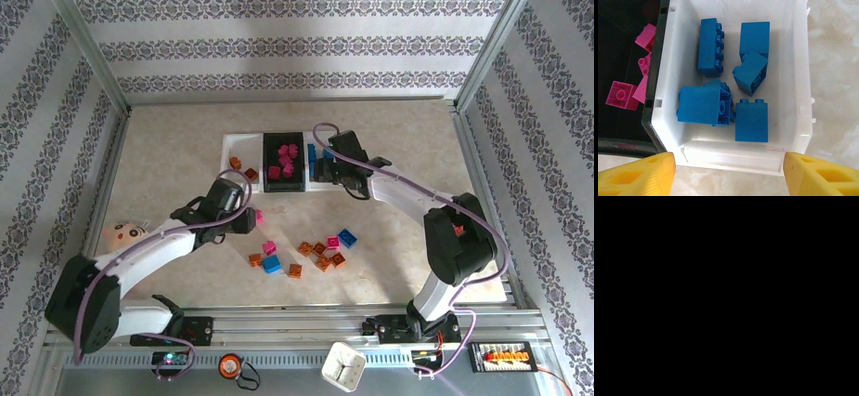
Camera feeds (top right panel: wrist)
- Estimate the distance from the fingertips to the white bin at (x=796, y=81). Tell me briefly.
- Approximately 7.2 cm.
